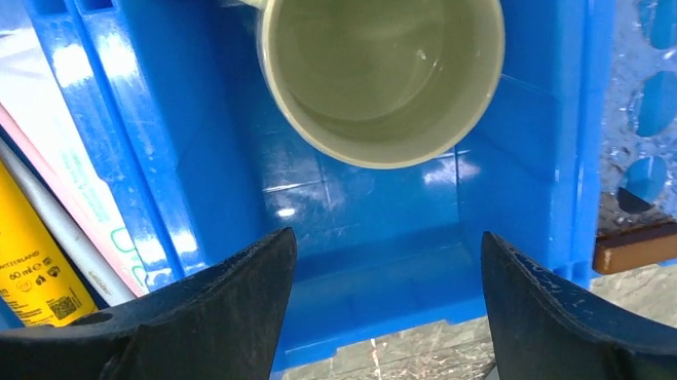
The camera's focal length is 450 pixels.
Measured from the fingertips, the pale green mug is 135mm away.
The remaining forward travel before the fingers are even with the yellow tube is 28mm.
Aligning the TCP with the yellow tube requires a shift to the left.
